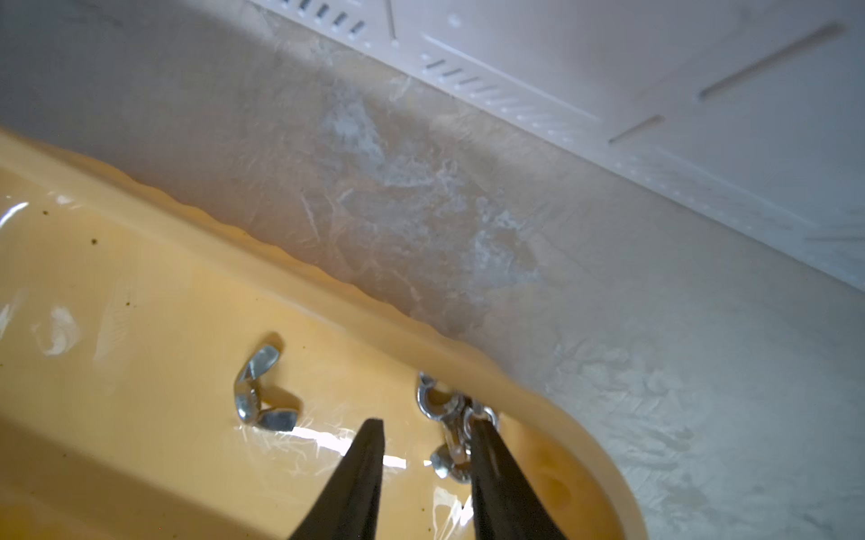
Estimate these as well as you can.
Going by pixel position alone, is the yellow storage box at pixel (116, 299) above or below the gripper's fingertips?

Above.

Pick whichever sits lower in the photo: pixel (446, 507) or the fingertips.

Pixel (446, 507).

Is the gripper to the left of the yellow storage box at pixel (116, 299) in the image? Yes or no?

No.

